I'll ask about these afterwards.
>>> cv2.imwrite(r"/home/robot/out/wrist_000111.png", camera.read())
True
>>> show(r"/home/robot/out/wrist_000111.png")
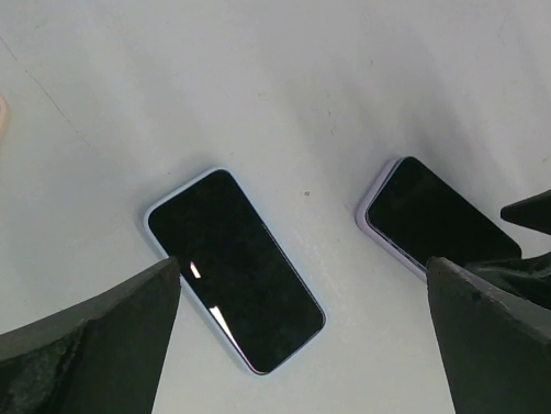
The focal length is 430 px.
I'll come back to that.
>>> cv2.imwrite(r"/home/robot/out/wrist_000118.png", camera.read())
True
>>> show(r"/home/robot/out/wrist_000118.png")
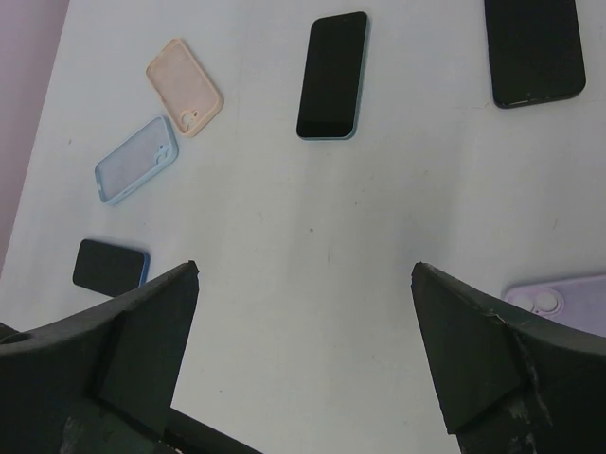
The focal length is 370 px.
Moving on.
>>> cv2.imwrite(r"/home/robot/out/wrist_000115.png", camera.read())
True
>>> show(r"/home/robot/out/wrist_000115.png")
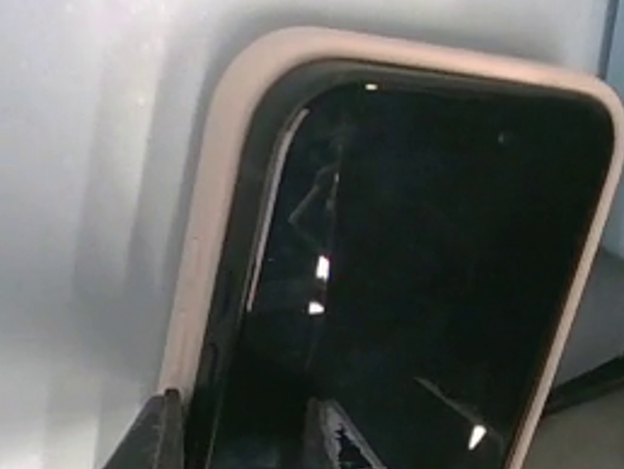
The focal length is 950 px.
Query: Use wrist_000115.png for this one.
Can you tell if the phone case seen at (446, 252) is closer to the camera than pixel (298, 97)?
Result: nope
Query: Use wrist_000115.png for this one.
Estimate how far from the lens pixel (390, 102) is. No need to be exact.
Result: approximately 135 mm
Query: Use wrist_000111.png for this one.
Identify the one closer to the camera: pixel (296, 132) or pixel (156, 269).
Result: pixel (156, 269)
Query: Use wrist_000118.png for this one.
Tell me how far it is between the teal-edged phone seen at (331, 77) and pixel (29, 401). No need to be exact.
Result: approximately 415 mm
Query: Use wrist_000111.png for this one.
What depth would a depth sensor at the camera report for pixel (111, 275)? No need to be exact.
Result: approximately 301 mm
